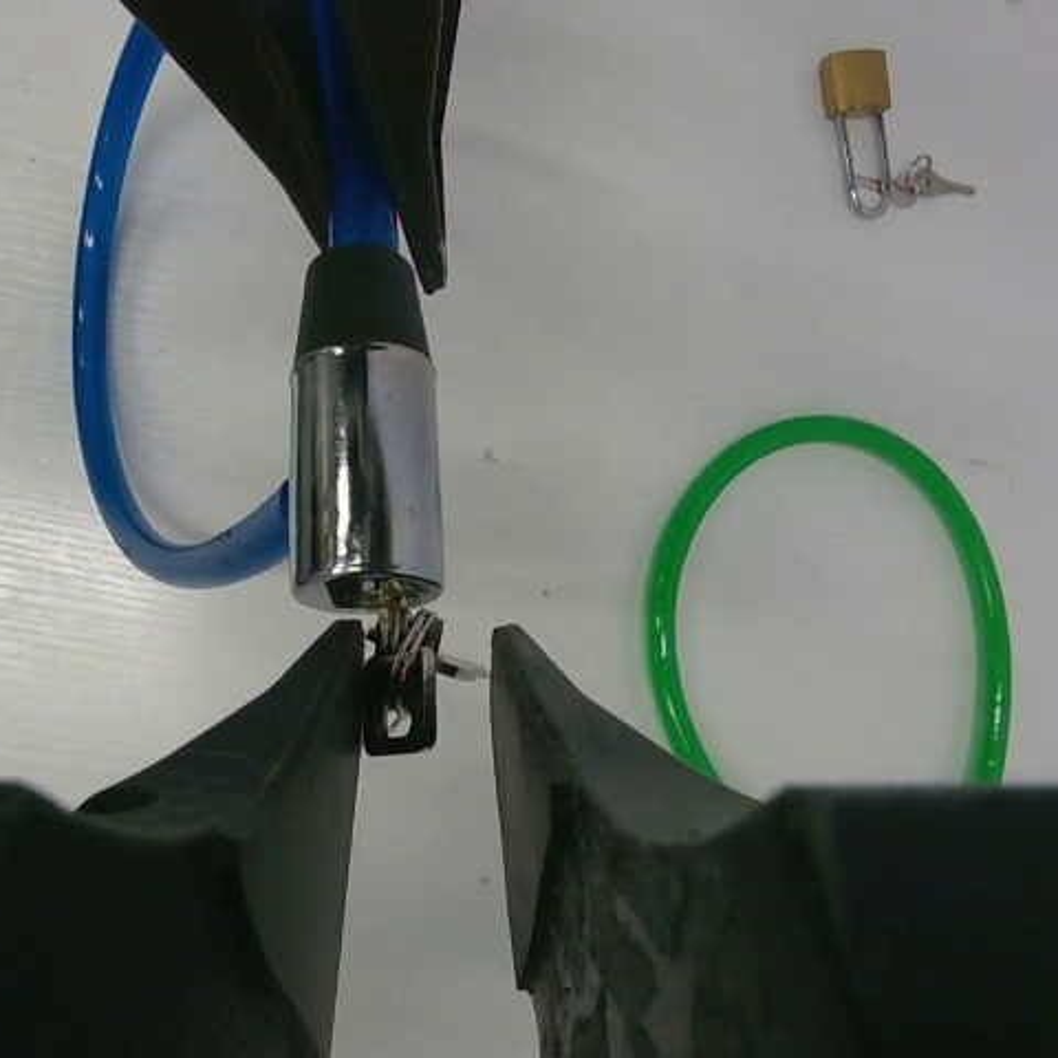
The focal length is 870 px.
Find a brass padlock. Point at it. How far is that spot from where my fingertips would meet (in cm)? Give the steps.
Where the fingertips would meet: pixel (427, 647), depth ≈ 14.9 cm
Brass padlock: pixel (851, 76), depth ≈ 38.3 cm
Ahead = object depth − fingertip depth = 38.3 − 14.9 = 23.4 cm
Right of the fingertips ≈ 18.9 cm
Down from the fingertips ≈ -22.6 cm
Distance = √(ahead² + right² + down²) = √(23.4² + 18.9² + (-22.6)²) = 37.6 cm
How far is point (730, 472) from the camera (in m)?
0.37
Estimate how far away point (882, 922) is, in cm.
3.1
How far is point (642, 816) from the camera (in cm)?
6.9
